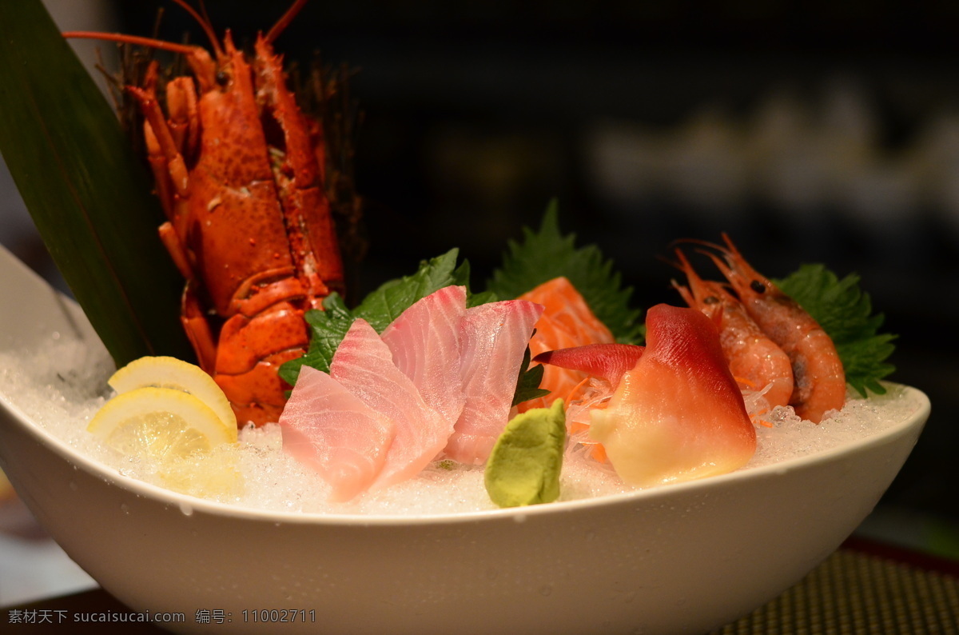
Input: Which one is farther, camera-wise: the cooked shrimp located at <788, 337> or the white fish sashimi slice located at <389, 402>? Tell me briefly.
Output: The cooked shrimp, by depth.
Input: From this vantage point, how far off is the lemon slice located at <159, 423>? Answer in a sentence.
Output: I'd say 46.1 centimeters.
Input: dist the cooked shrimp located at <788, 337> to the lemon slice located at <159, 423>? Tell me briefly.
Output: About 24.8 centimeters, straight-line.
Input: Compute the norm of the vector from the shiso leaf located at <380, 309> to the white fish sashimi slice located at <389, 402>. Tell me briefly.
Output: Somewhere around 8.2 centimeters.
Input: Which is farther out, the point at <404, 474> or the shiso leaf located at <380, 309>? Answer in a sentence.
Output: The shiso leaf located at <380, 309> is more distant.
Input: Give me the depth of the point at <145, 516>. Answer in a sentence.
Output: The camera is 41.6 centimeters from the point at <145, 516>.
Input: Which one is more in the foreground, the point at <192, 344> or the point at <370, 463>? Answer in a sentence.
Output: Pretty sure it's the point at <370, 463>.
